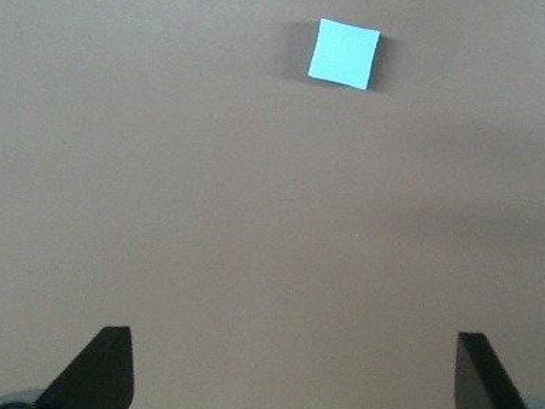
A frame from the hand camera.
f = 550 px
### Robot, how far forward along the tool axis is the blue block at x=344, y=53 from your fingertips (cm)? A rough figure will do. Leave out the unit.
39

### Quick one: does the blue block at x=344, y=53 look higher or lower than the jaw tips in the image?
higher

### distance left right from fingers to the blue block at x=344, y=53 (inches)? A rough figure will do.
right by 1

